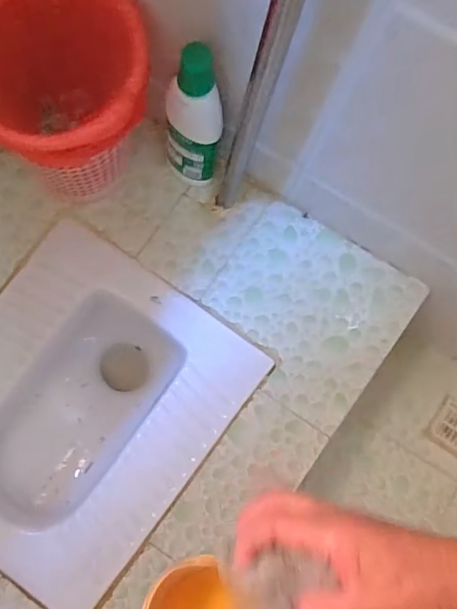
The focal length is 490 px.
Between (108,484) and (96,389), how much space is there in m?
0.214

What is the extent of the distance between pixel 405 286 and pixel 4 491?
0.740m

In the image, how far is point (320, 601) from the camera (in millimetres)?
276

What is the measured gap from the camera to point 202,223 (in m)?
0.860

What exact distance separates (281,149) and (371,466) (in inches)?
23.30

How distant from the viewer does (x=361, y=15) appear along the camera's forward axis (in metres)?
0.533

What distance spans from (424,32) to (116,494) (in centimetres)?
66.4

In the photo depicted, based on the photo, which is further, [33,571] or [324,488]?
[324,488]

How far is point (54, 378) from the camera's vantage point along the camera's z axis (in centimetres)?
85.6

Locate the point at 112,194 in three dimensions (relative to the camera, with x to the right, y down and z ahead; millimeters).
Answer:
(-191, -173, 821)

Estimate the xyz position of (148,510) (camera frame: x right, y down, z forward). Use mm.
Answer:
(-123, 320, 722)

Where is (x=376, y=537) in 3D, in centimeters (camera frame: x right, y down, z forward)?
(8.7, 13.8, 28.6)

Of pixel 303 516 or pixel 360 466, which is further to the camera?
pixel 360 466

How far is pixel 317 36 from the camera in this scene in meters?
0.580

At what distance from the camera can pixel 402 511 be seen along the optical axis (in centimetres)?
92.2

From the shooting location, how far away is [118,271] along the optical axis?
0.845m

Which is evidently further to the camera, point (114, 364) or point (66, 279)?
point (114, 364)

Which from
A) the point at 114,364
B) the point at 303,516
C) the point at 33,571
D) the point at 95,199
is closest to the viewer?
the point at 303,516

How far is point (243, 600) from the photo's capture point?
305 millimetres

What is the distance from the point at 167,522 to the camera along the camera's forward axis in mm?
723

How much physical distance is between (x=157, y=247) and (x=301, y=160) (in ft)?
0.867

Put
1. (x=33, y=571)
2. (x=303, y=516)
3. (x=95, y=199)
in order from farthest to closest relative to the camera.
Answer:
(x=95, y=199), (x=33, y=571), (x=303, y=516)

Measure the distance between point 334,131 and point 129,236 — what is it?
0.353 m
